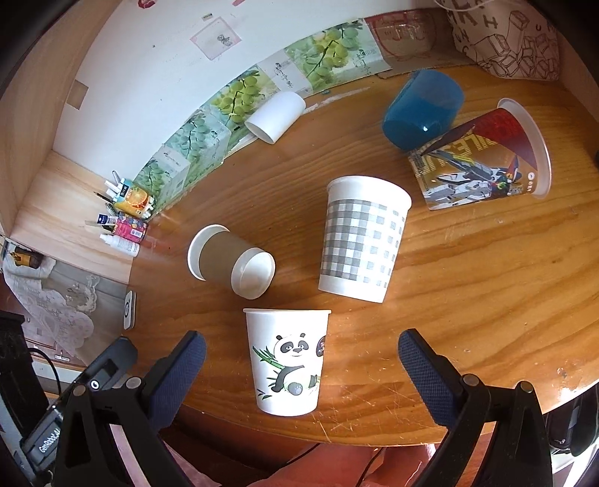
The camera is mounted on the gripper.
Please tell me the depth of the spot at 262,380 as seen from the camera. Answer in a sentence. -> The spot at 262,380 sits 15.8 cm from the camera.
For this photo, is the spot at 109,324 or the spot at 413,335 closer to the camera? Answer in a sentence. -> Measured from the camera, the closer of the spot at 109,324 and the spot at 413,335 is the spot at 413,335.
Estimate depth: the spot at 370,268. Answer in a sentence. -> The camera is separated from the spot at 370,268 by 15.1 cm.
Are the camera and the spot at 372,377 less than 40 cm apart? -> Yes
For this image, determine the depth of the spot at 356,69. Answer in a sentence. -> The scene depth at the spot at 356,69 is 30.3 cm.
The spot at 268,162: more than 60 cm from the lens or not? -> No
